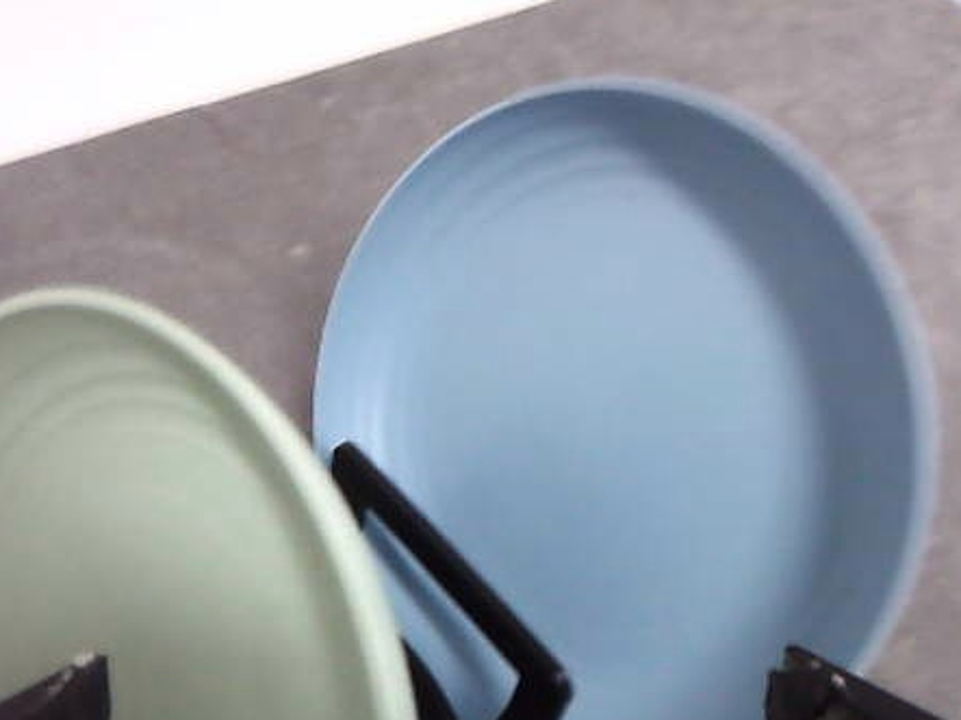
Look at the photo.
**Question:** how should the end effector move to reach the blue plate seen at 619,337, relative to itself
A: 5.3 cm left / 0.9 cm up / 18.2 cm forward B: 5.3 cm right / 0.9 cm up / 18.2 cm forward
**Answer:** B

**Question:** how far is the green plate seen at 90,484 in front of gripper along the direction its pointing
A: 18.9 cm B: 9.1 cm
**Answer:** B

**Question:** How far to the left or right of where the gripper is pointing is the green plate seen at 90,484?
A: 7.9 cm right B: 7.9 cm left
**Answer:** B

